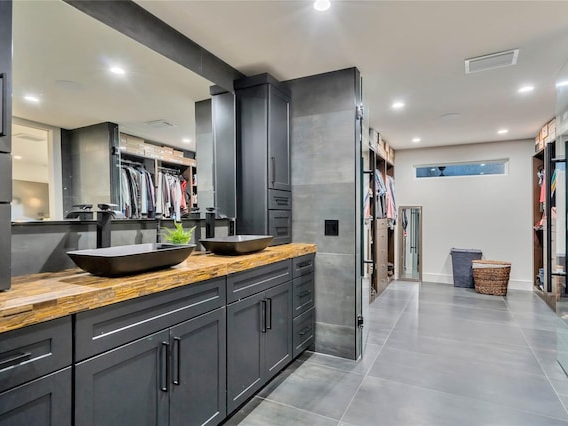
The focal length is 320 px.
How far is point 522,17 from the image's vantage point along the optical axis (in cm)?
198

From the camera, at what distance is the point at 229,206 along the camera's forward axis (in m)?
2.81

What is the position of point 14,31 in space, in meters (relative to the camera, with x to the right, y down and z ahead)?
(-1.24, -0.84, 1.51)

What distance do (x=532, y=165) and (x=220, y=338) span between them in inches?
231

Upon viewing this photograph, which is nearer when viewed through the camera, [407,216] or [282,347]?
[282,347]

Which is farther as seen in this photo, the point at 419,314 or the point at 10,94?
the point at 419,314

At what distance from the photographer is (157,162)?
227 centimetres

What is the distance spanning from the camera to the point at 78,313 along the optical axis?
1.15m

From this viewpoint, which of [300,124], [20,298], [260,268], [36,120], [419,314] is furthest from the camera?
[419,314]

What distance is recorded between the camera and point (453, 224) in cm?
580

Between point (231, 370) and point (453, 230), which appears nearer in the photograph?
point (231, 370)

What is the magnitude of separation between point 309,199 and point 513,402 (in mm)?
2126

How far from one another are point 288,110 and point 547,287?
4.57 meters

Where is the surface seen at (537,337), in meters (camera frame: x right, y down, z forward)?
(2.66, 1.31, 3.24)

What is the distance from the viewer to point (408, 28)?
2120 mm

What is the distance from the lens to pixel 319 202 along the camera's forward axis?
9.59ft

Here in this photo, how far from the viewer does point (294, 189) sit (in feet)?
9.97

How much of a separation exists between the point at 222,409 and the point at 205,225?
4.43 ft

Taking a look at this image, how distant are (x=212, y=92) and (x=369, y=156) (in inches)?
85.5

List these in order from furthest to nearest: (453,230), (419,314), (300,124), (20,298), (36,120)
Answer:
(453,230) → (419,314) → (300,124) → (36,120) → (20,298)

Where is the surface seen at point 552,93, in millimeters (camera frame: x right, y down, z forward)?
(2794, -1243, 3208)

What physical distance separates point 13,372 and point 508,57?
137 inches

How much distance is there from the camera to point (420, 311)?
4130 mm
